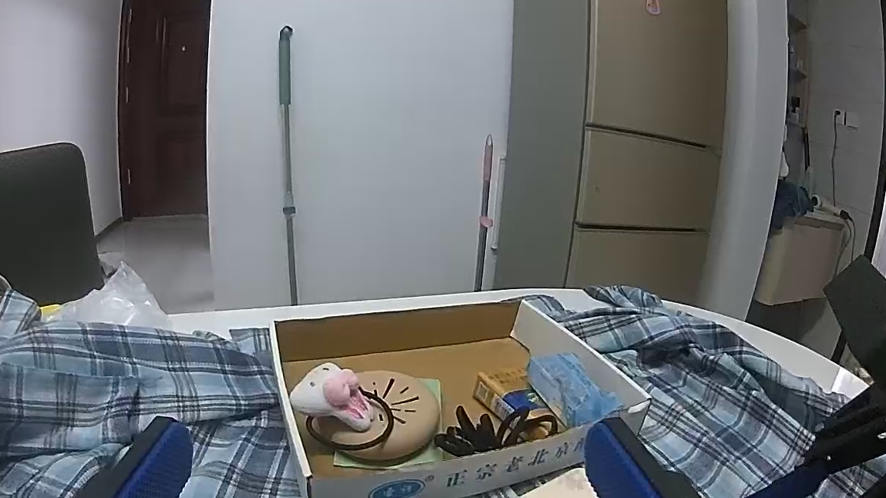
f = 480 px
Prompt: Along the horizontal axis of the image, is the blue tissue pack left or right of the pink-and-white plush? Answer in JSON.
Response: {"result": "right"}

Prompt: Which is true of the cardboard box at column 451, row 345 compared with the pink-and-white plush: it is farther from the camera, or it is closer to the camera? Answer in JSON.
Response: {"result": "farther"}

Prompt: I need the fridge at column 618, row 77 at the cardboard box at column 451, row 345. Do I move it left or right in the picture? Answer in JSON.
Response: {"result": "left"}

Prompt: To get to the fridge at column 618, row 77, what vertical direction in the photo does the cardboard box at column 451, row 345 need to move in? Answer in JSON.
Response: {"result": "up"}

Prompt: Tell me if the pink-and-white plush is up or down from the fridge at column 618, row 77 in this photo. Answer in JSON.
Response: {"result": "down"}

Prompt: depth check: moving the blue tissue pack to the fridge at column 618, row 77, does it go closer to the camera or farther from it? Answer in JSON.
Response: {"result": "farther"}

